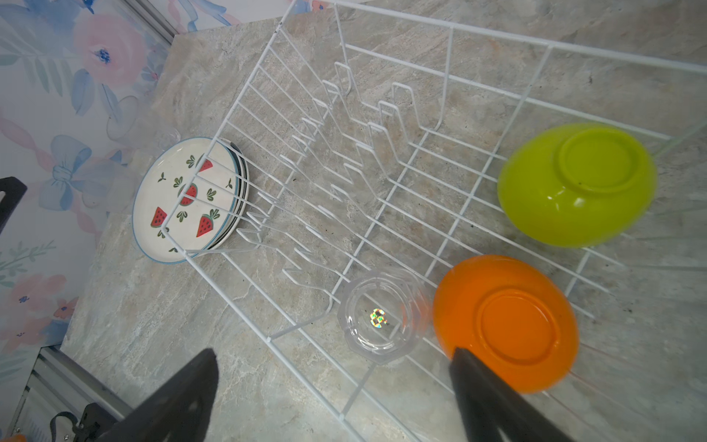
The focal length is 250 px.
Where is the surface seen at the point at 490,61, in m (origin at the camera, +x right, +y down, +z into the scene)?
(0.207, -0.198, 0.327)

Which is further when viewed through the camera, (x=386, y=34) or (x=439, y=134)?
(x=386, y=34)

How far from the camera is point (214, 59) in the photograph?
536 millimetres

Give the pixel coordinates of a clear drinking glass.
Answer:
(376, 316)

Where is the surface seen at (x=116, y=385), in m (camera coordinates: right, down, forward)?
(-0.372, 0.264, 0.424)

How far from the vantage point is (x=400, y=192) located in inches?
12.98

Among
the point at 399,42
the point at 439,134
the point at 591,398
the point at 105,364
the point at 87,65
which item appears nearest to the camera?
the point at 591,398

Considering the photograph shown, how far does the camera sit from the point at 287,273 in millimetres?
356

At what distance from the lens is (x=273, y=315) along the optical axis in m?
0.353

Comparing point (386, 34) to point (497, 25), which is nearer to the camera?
point (497, 25)

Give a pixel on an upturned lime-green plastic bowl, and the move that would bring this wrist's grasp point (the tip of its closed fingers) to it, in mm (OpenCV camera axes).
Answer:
(578, 183), offset (193, -78, 100)

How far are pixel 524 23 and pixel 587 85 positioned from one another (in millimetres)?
113

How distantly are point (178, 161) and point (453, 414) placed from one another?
20.93 inches

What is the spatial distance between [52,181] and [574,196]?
81.6 cm

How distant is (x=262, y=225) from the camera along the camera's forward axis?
0.385 m

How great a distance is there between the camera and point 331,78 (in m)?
0.413

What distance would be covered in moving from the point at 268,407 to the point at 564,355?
0.323 metres

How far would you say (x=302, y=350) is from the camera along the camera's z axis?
32.7 cm

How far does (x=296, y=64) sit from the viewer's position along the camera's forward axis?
1.470 ft

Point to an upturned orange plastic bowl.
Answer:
[505, 321]
